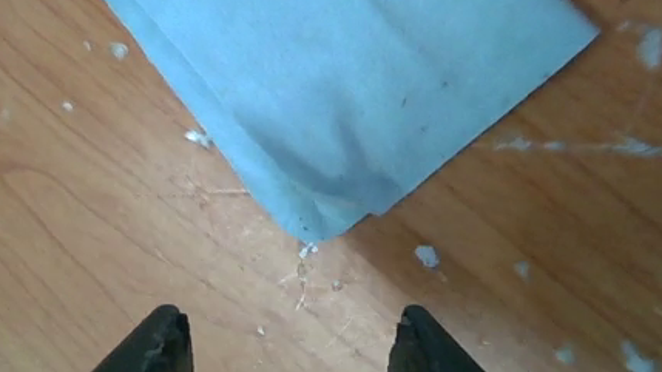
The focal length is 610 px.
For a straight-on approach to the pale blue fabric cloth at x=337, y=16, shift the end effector 0.9 cm right and 3.5 cm up.
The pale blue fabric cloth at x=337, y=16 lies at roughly 12.3 cm from the camera.
